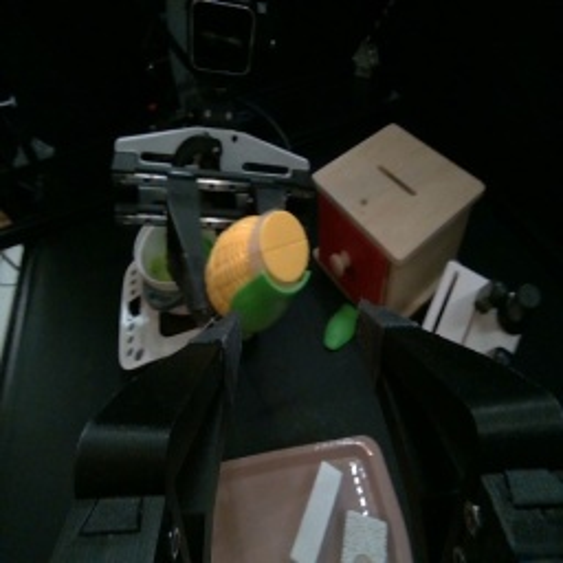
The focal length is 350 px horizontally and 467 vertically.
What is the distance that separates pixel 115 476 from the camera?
7.0 centimetres

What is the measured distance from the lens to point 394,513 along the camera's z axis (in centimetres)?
31.9

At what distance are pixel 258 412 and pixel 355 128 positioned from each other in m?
0.535

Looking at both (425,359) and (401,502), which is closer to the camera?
(425,359)

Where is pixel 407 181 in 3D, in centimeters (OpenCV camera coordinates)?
(15.6, -9.3, 42.3)

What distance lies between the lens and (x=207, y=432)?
113 mm

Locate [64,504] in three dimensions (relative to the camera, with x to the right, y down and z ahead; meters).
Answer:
(-0.230, 0.177, 0.363)

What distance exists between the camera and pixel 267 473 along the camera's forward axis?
365 mm

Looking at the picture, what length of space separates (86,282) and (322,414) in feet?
1.375

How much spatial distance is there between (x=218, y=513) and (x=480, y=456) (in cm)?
33.1

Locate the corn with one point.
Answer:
[249, 262]

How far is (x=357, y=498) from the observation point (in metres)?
0.337

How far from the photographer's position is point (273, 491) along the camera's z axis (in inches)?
13.93

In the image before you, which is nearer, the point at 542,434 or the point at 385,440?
the point at 542,434

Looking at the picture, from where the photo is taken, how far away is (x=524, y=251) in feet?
1.648

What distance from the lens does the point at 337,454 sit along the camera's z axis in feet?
1.184

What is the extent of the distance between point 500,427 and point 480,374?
0.015 meters

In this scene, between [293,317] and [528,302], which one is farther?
[293,317]
